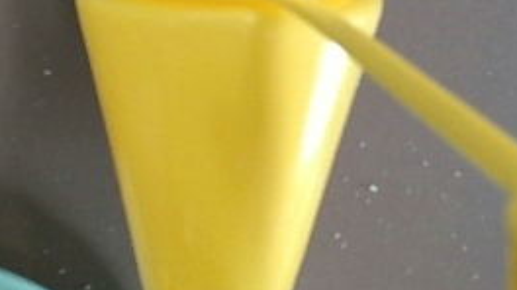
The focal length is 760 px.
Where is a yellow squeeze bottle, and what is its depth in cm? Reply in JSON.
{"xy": [224, 95], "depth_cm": 9.6}
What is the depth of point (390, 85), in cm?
8.7
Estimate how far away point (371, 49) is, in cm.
9.0
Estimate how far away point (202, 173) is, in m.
0.099
